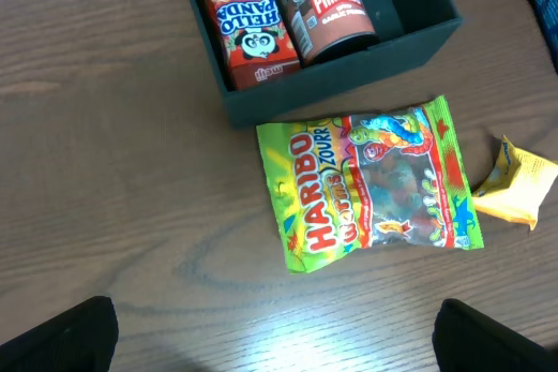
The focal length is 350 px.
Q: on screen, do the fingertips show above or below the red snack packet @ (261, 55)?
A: below
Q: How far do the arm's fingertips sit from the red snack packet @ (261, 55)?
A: roughly 251 mm
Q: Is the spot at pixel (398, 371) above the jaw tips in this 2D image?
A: no
